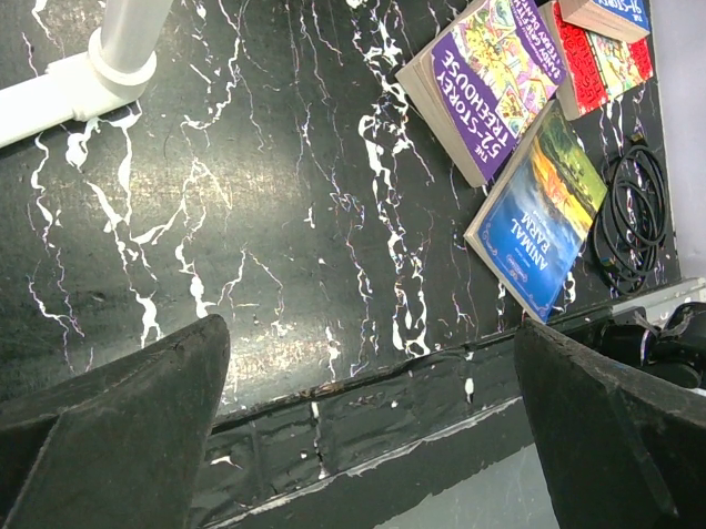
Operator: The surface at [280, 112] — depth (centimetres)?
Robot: About 37.0 centimetres
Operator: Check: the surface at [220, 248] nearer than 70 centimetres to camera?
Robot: Yes
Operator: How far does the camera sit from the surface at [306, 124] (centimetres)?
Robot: About 38.1 centimetres
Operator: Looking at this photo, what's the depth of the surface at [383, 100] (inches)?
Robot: About 16.6 inches
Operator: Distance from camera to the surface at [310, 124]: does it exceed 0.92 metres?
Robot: No
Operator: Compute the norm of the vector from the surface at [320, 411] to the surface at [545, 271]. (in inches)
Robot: About 11.6 inches
